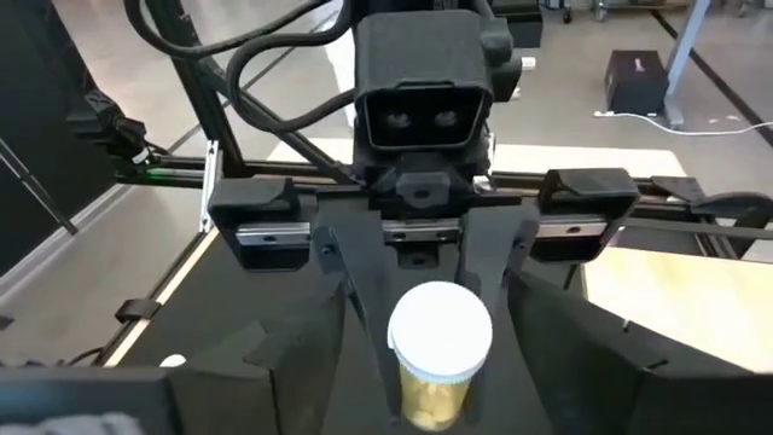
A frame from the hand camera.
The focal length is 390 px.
- horizontal and vertical gripper correction for the white cap near (441, 330): Right by 4mm and down by 8mm.
